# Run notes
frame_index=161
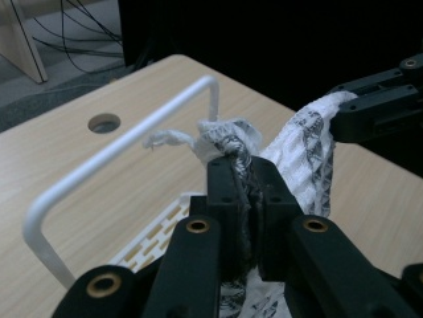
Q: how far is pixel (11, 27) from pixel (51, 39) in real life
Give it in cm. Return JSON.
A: {"answer_cm": 46.8}
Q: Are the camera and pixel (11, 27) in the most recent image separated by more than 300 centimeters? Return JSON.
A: {"answer": false}
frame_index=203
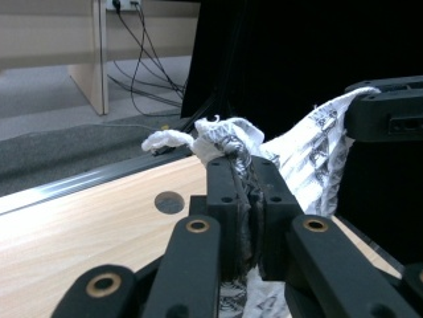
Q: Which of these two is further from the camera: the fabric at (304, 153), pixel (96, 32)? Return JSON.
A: {"answer": "pixel (96, 32)"}
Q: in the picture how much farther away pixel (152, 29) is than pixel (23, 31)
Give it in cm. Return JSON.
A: {"answer_cm": 32.3}
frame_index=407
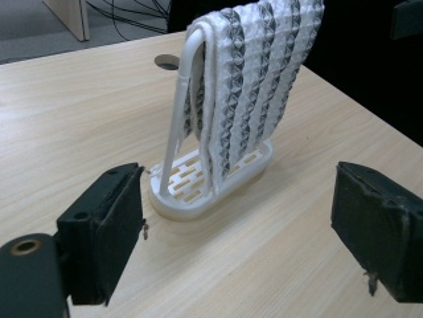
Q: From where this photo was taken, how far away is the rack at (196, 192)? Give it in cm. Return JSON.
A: {"answer_cm": 30.7}
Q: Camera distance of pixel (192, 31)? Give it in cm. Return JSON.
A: {"answer_cm": 16.9}
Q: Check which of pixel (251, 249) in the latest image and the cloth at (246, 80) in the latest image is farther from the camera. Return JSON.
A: {"answer": "pixel (251, 249) in the latest image"}
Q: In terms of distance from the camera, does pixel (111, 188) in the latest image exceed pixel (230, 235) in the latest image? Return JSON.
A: {"answer": false}
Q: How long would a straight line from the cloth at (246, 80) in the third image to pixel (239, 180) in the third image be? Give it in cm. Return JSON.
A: {"answer_cm": 14.9}
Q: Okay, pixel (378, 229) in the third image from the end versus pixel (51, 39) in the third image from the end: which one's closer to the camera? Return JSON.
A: {"answer": "pixel (378, 229) in the third image from the end"}
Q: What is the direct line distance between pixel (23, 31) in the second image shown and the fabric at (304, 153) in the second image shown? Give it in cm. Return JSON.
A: {"answer_cm": 145.8}
